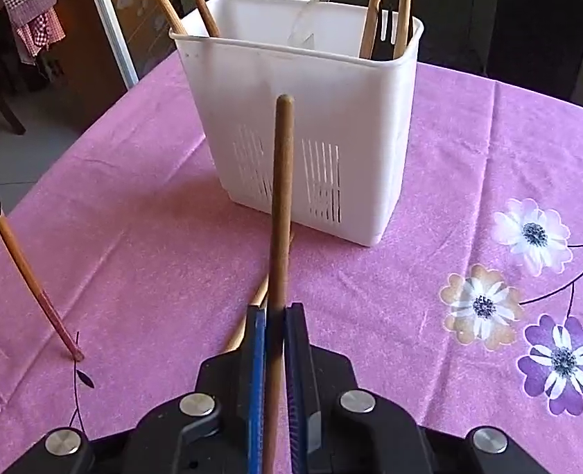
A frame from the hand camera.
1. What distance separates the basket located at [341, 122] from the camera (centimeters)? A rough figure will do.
22 cm
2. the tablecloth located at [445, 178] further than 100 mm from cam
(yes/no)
yes
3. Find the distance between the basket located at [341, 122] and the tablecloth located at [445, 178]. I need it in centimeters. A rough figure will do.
16 cm
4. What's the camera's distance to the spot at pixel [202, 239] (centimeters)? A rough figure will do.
33 cm
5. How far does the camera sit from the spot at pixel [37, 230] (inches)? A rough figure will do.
14 in
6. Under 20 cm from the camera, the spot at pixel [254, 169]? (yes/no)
no
